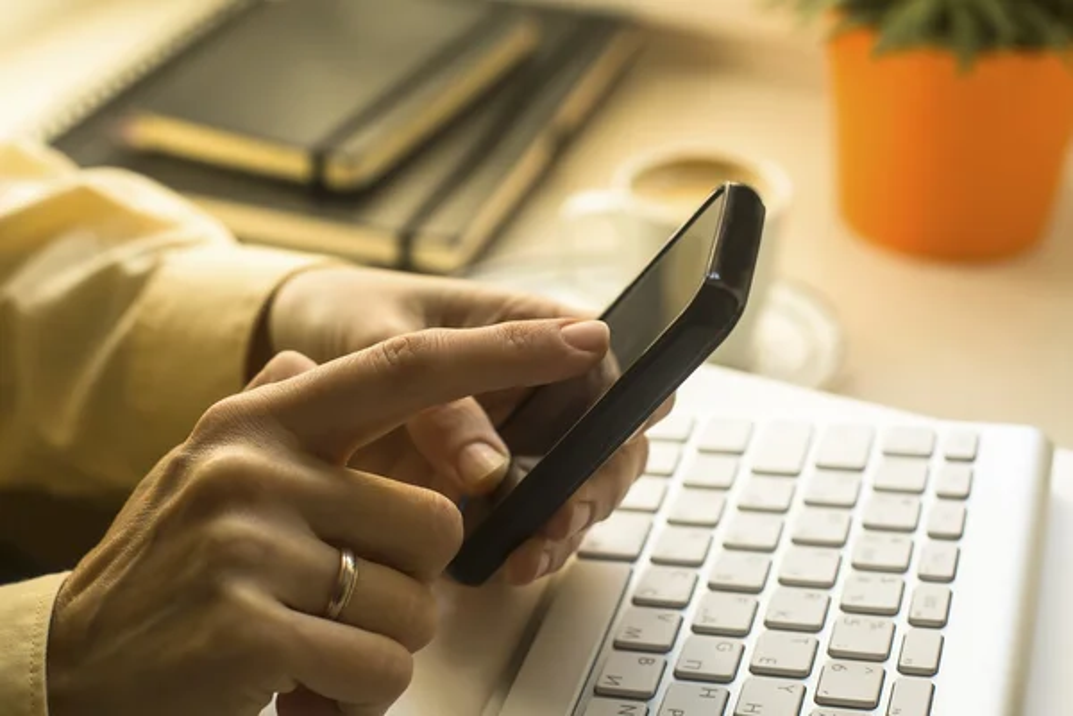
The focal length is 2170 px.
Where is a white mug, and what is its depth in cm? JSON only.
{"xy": [659, 219], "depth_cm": 72.9}
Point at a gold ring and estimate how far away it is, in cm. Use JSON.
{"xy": [344, 584], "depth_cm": 51.3}
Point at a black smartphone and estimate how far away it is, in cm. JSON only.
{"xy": [623, 378], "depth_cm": 52.7}
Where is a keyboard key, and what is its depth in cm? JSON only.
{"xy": [630, 675], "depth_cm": 53.8}
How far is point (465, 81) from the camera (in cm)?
89.0
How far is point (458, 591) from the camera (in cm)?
57.5
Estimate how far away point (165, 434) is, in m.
0.650
